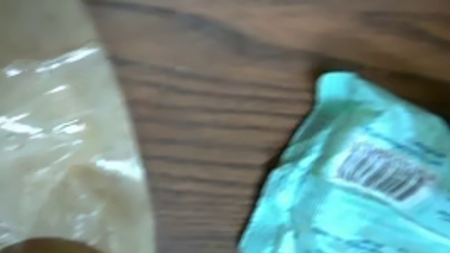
<question>Which one would leave less free room on a small plate if set down on it, the barcode or the teal tissue packet at (x=425, y=243)?</question>
<answer>The teal tissue packet.</answer>
<question>Would the teal tissue packet at (x=425, y=243) overhang the gripper more than the barcode does?</question>
<answer>Yes.</answer>
<question>A scan reads the image's pixels row by row starting from the top. Which does it reach first, the teal tissue packet at (x=425, y=243) or the barcode?</question>
<answer>The barcode.</answer>
